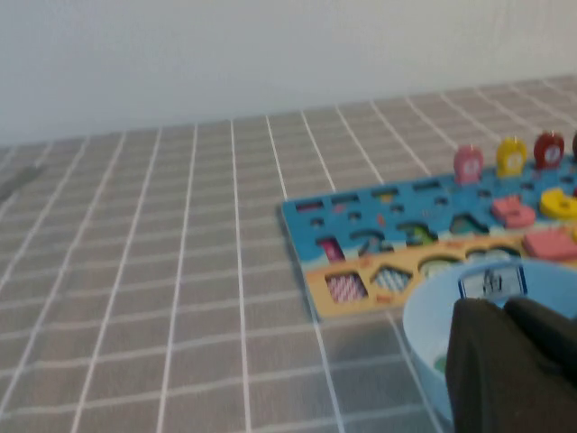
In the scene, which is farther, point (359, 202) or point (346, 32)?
point (346, 32)

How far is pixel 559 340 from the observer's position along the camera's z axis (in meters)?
0.093

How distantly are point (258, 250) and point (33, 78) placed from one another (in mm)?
462

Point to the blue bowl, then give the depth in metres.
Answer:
(425, 316), 0.330 metres

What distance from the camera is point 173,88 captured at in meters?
0.767

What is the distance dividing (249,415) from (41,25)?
60.7 centimetres

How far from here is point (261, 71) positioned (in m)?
0.770

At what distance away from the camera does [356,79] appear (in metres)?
0.792

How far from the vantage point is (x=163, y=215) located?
0.555m

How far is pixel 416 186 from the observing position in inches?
21.12

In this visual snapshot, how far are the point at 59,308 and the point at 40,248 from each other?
0.115 metres

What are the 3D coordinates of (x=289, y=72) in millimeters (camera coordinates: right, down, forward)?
(0, -213, 776)

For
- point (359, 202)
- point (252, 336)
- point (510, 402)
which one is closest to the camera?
point (510, 402)

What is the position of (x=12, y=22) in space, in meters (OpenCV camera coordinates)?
(-0.350, -0.254, 0.697)

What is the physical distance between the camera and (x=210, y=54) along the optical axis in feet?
2.458

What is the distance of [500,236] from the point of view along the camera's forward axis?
439 millimetres

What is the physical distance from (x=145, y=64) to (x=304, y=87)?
0.724ft

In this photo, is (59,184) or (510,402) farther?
(59,184)
